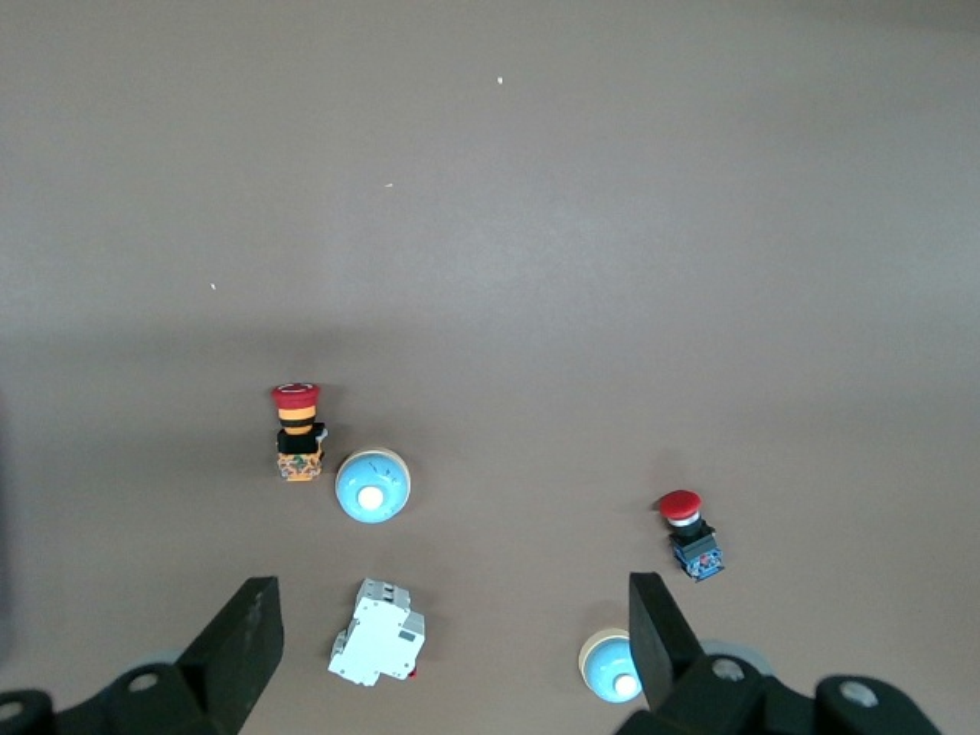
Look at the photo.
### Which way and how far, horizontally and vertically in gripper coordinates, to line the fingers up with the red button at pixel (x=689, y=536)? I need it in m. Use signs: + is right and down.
[0.20, 0.14]

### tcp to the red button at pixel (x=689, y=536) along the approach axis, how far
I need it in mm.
368

